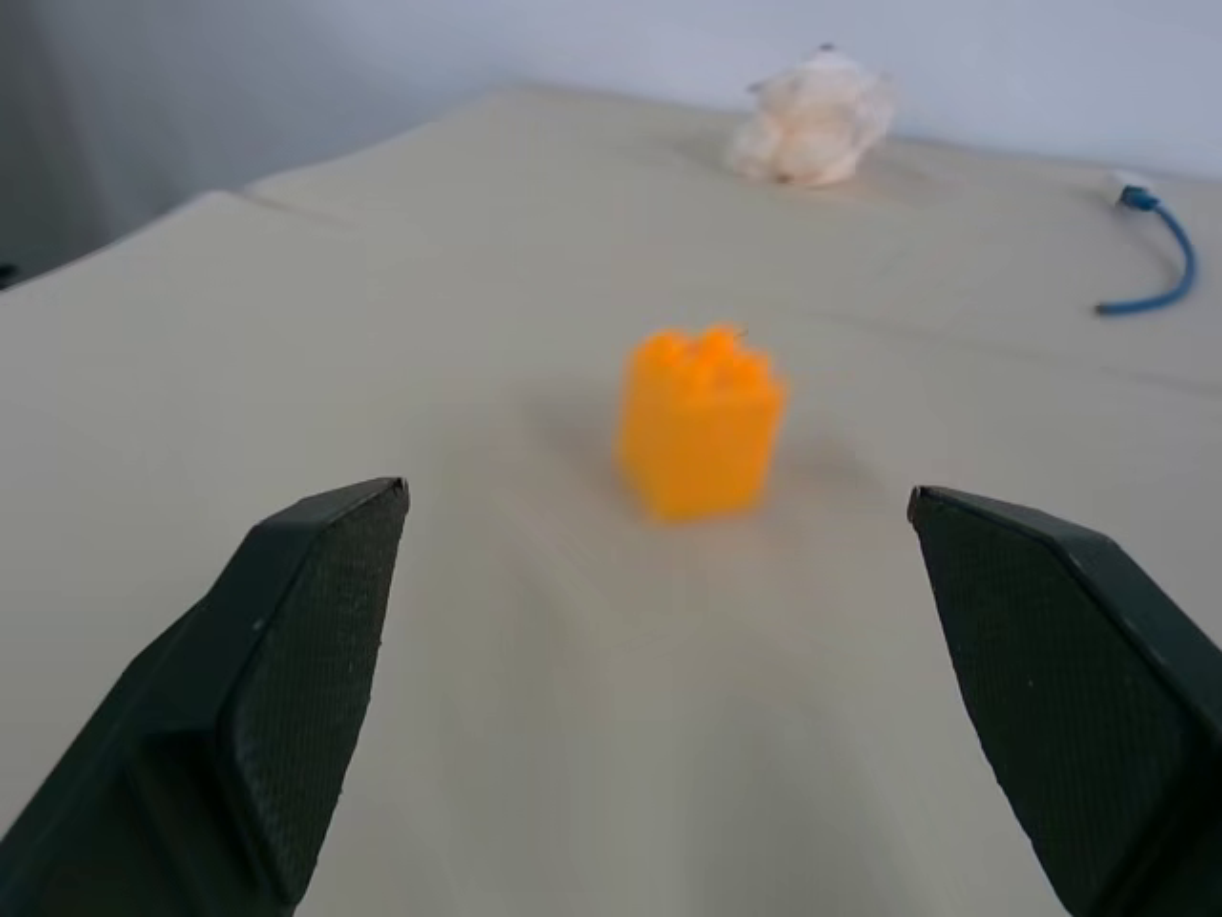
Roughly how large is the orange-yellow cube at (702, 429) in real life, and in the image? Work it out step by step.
Real span ≈ 4.9 cm
Edge pixels: (702, 333), (702, 514)
Span in the image = 514 - 333 = 181 px
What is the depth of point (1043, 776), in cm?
7.2
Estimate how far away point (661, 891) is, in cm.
10.8
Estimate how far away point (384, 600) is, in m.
0.10
